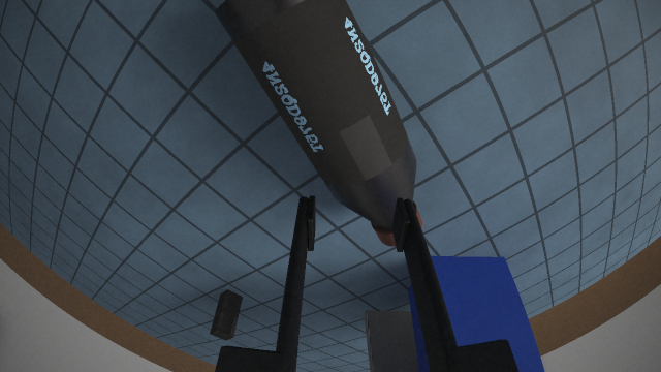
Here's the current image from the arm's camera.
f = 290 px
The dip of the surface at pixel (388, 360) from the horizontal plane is 74 deg.
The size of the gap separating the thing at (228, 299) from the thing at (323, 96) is 18 centimeters.
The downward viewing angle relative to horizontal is 52 deg.
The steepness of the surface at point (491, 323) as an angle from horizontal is 90 deg.
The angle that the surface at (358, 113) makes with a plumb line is 65 deg.
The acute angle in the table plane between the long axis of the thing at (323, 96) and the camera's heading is 29 deg.
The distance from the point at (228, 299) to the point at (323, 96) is 25 centimeters.
